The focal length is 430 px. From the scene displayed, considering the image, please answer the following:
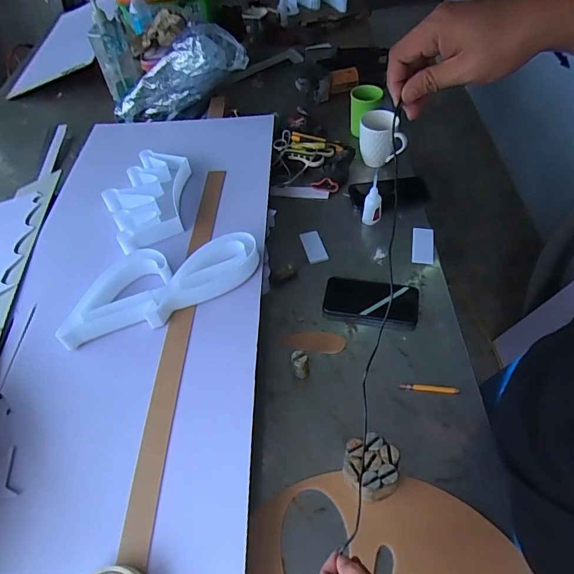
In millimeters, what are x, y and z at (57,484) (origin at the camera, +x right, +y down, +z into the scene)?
(-320, 276, 595)

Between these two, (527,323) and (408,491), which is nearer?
(408,491)

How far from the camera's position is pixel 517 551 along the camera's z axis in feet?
1.719

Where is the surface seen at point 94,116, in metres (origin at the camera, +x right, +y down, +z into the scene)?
(-0.544, -0.481, 1.203)

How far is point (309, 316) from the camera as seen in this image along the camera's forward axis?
756 mm

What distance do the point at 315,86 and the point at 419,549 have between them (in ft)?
3.462

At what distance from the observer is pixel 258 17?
1.317 metres

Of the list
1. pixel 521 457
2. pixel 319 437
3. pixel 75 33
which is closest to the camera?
pixel 521 457

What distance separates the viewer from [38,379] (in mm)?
658

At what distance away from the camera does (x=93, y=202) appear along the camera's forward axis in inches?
34.60

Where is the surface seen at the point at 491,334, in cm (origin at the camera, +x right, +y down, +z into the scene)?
(73.8, 17.0, 153.2)

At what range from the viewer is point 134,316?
68.4cm

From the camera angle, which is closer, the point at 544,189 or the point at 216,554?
the point at 216,554

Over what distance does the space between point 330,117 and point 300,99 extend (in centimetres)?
9.7

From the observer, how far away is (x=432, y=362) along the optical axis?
681 millimetres

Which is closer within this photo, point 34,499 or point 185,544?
point 185,544

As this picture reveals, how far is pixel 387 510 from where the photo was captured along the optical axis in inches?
21.63

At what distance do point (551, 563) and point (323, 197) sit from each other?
0.723m

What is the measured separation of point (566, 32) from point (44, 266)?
2.806 ft

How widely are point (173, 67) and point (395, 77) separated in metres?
0.762

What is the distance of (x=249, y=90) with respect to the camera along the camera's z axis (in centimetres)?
118.4

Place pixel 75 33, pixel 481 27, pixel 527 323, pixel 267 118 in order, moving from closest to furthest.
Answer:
1. pixel 481 27
2. pixel 267 118
3. pixel 75 33
4. pixel 527 323

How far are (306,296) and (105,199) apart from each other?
0.446 m
